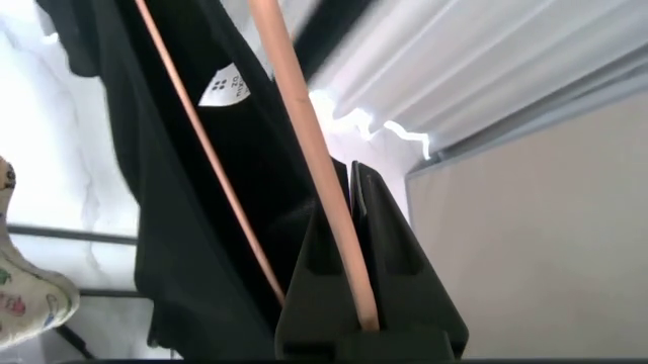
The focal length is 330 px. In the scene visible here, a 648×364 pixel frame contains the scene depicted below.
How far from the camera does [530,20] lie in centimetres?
95.8

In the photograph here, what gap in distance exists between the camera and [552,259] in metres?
1.011

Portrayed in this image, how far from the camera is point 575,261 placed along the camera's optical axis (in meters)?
0.956

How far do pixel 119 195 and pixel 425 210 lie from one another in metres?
1.205

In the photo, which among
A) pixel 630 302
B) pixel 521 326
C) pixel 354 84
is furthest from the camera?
pixel 354 84

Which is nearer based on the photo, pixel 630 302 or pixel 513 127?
pixel 630 302

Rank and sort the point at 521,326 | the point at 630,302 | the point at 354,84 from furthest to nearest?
the point at 354,84 → the point at 521,326 → the point at 630,302

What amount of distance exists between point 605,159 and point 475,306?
0.640 m

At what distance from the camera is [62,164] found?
0.923 meters

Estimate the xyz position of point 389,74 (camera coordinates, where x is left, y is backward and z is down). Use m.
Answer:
(-0.261, -1.224, -0.402)

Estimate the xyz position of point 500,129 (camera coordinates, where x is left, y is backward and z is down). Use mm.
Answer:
(-791, -1418, -225)

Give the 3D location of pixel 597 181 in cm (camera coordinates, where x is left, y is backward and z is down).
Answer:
(-82.9, -95.6, 0.1)

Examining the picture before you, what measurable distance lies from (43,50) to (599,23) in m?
1.662

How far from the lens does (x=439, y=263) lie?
136.6 centimetres

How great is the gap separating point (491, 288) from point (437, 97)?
767 mm

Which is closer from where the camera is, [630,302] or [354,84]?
[630,302]

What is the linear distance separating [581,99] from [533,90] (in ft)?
0.552

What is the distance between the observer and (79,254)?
88.1 centimetres

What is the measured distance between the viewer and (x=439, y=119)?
59.85 inches

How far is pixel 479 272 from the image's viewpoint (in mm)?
1206

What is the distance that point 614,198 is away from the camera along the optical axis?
91.1 cm

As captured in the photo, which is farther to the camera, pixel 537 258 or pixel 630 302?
pixel 537 258

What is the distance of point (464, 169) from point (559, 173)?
0.364m
